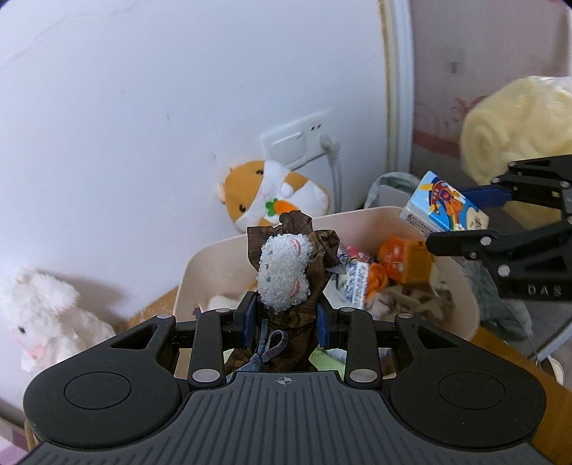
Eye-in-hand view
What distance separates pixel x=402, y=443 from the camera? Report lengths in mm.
38 mm
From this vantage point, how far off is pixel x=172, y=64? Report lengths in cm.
26.5 cm
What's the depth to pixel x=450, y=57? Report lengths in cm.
41.9 cm
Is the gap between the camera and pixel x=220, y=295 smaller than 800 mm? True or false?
true
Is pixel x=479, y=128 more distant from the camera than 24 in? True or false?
false
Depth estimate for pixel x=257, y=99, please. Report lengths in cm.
38.0 cm
